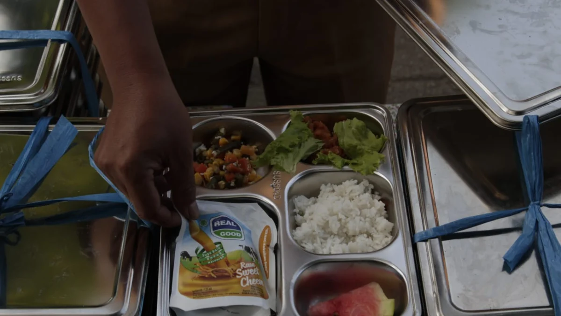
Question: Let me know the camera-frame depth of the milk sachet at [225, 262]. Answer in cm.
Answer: 65.2

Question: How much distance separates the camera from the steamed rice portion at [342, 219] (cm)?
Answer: 72.1

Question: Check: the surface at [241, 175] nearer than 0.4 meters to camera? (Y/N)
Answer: N

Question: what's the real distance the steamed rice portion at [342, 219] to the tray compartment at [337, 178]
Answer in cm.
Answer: 5.4

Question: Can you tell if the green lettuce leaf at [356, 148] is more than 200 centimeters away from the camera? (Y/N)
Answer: N

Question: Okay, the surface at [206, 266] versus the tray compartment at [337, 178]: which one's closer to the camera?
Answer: surface at [206, 266]

